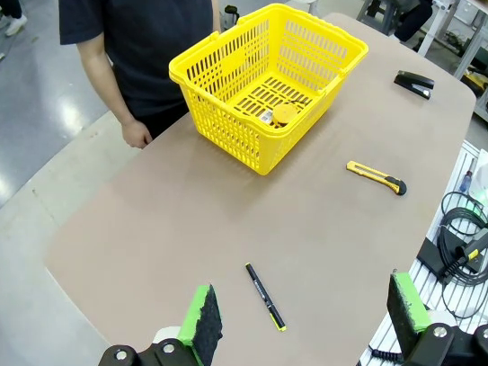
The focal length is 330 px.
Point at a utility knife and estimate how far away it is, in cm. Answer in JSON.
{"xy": [377, 177], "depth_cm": 69.8}
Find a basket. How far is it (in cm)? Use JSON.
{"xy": [221, 123], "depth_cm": 57.5}
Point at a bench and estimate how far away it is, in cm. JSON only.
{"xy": [266, 224], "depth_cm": 61.6}
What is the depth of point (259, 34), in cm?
69.3
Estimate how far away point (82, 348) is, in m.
1.147
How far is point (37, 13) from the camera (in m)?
2.348
